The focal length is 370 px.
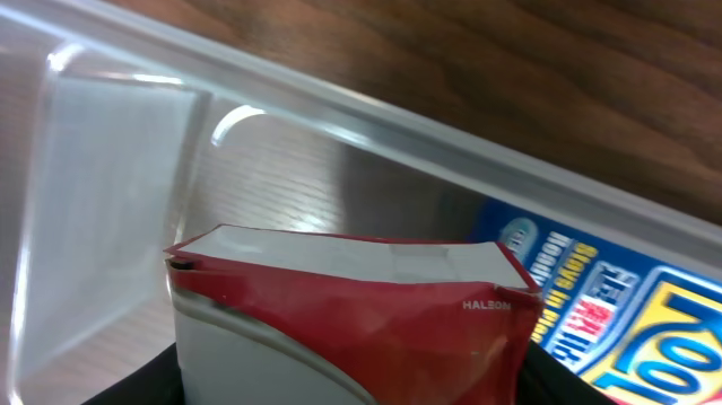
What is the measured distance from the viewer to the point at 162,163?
0.15m

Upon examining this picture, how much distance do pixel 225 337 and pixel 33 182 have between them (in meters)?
0.16

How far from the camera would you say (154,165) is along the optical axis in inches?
6.06

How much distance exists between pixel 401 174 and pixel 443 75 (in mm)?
39

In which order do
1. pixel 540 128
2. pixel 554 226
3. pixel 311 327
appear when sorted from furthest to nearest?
pixel 540 128
pixel 554 226
pixel 311 327

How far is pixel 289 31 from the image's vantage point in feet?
0.44

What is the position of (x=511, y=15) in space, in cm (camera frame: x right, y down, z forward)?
(5.2, -6.5, 12.6)

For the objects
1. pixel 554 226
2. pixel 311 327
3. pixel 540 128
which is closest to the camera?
pixel 311 327

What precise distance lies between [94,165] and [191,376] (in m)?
0.14

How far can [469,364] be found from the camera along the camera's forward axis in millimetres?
64

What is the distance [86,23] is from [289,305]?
0.504 feet

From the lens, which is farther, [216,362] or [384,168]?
[384,168]

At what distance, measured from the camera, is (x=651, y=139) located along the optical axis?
13.1cm

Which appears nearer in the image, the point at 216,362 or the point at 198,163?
the point at 216,362

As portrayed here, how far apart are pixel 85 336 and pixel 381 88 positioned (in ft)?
0.62

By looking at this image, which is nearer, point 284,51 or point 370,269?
point 370,269

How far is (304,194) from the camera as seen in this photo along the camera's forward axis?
150 millimetres

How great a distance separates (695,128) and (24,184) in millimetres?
273

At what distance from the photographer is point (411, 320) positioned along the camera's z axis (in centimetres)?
6.2

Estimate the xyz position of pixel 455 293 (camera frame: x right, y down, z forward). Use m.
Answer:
(0.017, 0.016, 0.064)

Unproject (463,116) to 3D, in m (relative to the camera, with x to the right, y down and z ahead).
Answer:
(0.038, -0.032, 0.136)

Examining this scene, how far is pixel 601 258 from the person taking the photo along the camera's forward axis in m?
0.11

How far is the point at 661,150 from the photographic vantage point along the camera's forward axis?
13.1 centimetres
